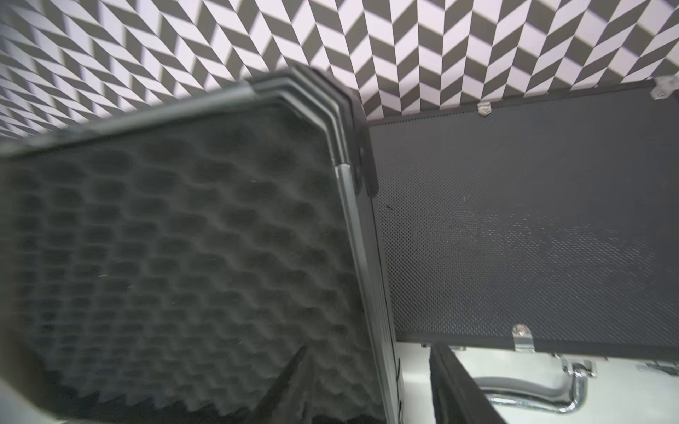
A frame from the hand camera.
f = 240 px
How should I move — left/right, up/down — so the gripper aims at the large ribbed black case at pixel (192, 258), in cm? Roughly is fine. Reply in plain English.

It needs 7 cm left and 2 cm up.

What offset, measured in the gripper's frame, separates the fingertips from the chrome handle, in cm? Roughly is fine. Reply in plain English.

Head 13 cm right, 12 cm down and 5 cm forward.

How far forward until the jaws are level with the large ribbed black case at pixel (192, 258), in cm? Roughly is fine. Reply in plain English.

3 cm forward.

